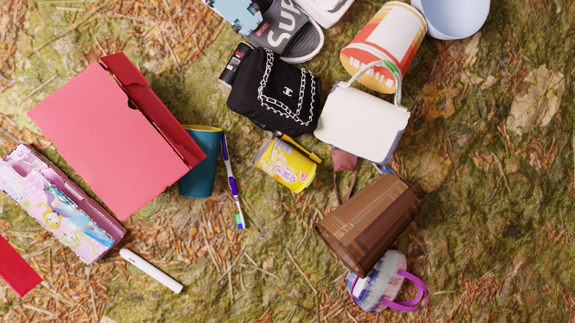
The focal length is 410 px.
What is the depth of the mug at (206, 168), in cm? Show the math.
Edge pixels: (202, 125), (197, 198)
True size ≈ 13.0 cm
Size in pixels = √((202 − 197)² + (198 − 125)²) = 73 px
Distance from the camera = focal length × true size ÷ size in pixels = 410 × 13.0 ÷ 73 = 73.0 cm
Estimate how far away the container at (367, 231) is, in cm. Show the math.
Edge pixels: (335, 254), (411, 189)
True size ≈ 18.9 cm
Size in pixels = √((411 − 335)² + (254 − 189)²) = 100 px
Distance from the camera = focal length × true size ÷ size in pixels = 410 × 18.9 ÷ 100 = 77.5 cm
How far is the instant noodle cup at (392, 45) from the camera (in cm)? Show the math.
Edge pixels: (406, 3), (360, 83)
True size ≈ 16.8 cm
Size in pixels = √((406 − 360)² + (83 − 3)²) = 92 px
Distance from the camera = focal length × true size ÷ size in pixels = 410 × 16.8 ÷ 92 = 74.9 cm
